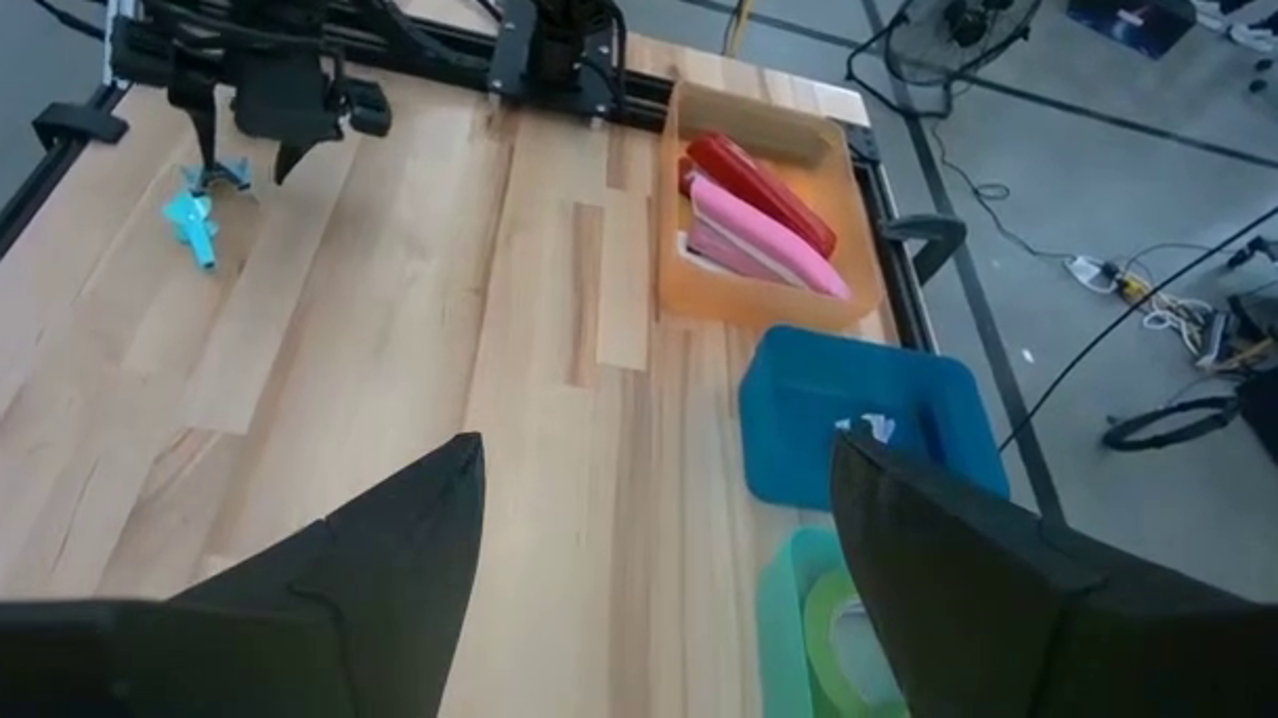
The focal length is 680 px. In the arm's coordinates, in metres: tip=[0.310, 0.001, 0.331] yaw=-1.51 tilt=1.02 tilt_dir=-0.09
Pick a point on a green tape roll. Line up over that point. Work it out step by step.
Green tape roll: pixel (832, 599)
Going straight down, the gripper lands: below the picture
Gap right in the picture: about 0.225 m
Gap up in the picture: about 0.083 m
Picture right, in the arm's axes = (cos(yaw), sin(yaw)) = (cos(-1.51), sin(-1.51)) = (0.061, -0.998)
Picture up, in the arm's axes = (-sin(yaw), cos(yaw)) = (0.998, 0.061)
Move = gap right * picture right + gap up * picture up = 0.225 * (0.061, -0.998) + 0.083 * (0.998, 0.061) = (0.097, -0.219) m
New position = tip + move = (0.310, 0.001) + (0.097, -0.219) = (0.407, -0.218) m
Distance to move = sqrt(0.097^2 + (-0.219)^2) = 0.240 m
Lined up already (within 0.02 m)? 0.240 >= 0.02, so no
